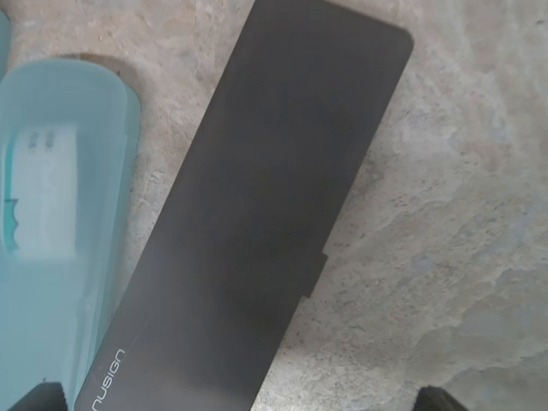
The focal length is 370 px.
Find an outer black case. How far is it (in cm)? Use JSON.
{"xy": [233, 260], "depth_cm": 15.9}
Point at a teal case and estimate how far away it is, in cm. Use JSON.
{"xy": [66, 122], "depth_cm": 18.6}
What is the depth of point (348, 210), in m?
0.172
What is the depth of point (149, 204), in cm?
19.3
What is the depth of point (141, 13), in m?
0.203
